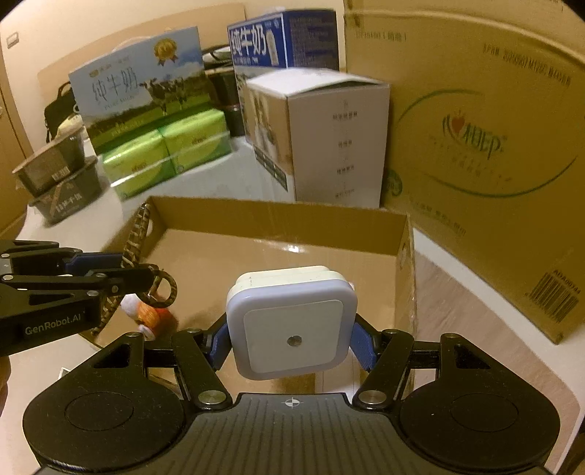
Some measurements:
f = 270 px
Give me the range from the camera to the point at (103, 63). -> approximately 31.8 cm
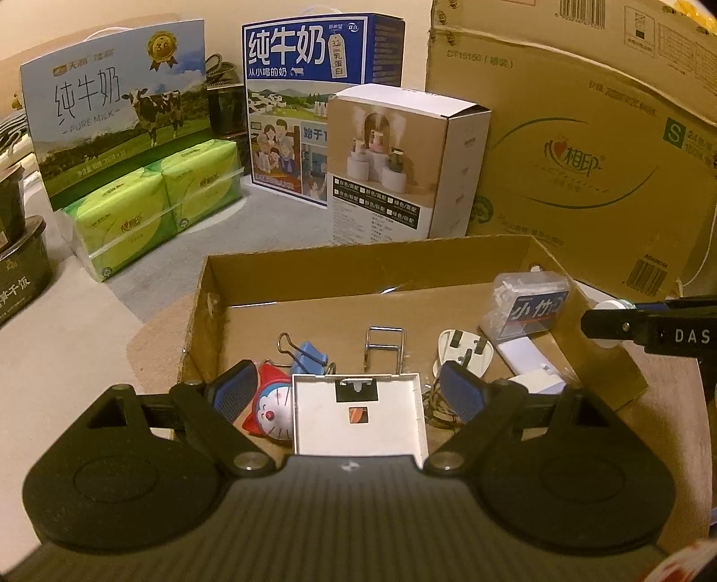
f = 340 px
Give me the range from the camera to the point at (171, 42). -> approximately 31.1 cm
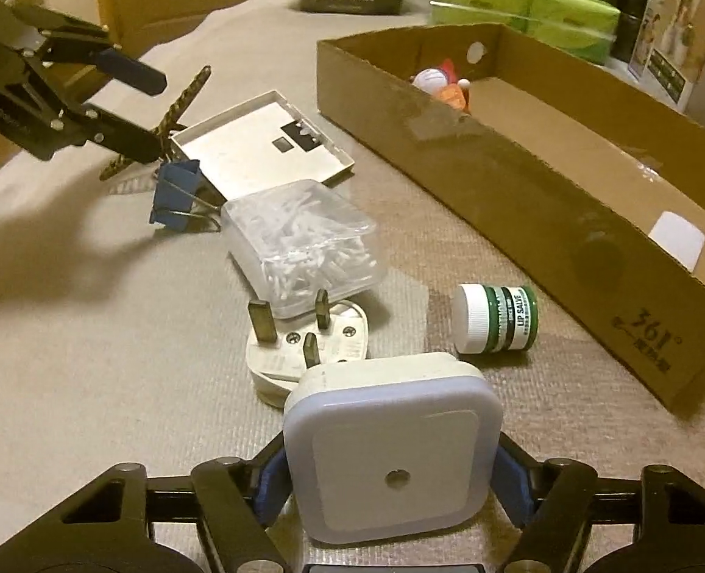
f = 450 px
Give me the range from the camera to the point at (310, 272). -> approximately 17.9 cm
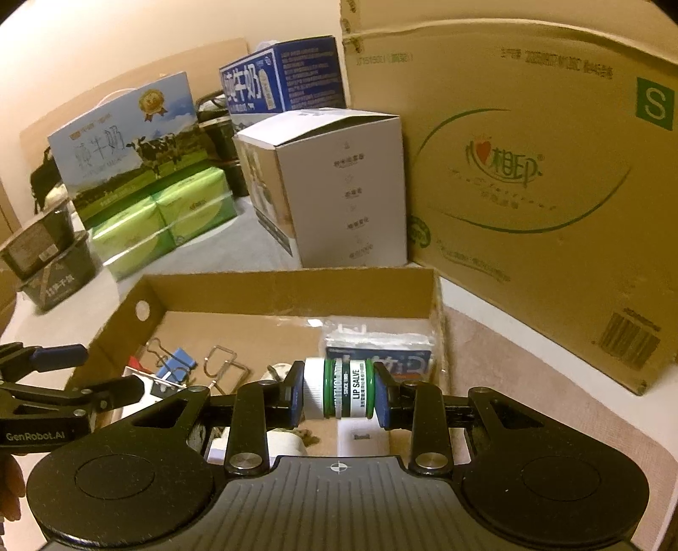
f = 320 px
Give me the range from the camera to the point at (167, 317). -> approximately 35.6 cm
